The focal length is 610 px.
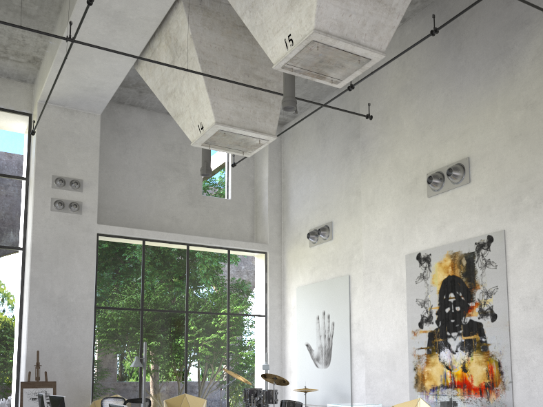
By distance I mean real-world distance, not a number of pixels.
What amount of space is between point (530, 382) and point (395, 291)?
3476mm

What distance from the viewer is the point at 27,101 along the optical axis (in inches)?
602

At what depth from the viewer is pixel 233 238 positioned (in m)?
17.0

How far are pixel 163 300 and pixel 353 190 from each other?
19.6 meters

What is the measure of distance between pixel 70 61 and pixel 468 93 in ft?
25.4

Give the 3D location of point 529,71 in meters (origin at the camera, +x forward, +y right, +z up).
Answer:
(9.72, 4.03, 2.04)

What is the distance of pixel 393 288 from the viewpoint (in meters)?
11.7

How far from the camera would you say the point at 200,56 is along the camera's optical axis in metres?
10.8

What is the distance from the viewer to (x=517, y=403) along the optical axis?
875 centimetres

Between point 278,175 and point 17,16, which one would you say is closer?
point 17,16

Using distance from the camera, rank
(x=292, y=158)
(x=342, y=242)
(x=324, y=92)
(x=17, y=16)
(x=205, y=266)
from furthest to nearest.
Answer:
(x=205, y=266)
(x=292, y=158)
(x=324, y=92)
(x=342, y=242)
(x=17, y=16)

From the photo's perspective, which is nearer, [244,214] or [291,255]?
[291,255]

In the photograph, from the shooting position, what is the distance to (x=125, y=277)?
107ft

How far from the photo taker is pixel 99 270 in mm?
33889

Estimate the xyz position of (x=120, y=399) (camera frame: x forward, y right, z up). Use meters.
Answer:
(11.19, -2.87, -3.69)

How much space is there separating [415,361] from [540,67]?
533cm

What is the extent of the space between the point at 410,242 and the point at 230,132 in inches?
155

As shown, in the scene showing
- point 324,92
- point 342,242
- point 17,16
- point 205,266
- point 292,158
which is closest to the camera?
point 17,16

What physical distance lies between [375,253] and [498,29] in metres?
4.63

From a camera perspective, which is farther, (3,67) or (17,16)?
(3,67)

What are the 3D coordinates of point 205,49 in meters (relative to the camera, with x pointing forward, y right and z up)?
(10.90, -1.12, 2.57)

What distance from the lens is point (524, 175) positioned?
371 inches

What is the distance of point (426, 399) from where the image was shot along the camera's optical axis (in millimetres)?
40966
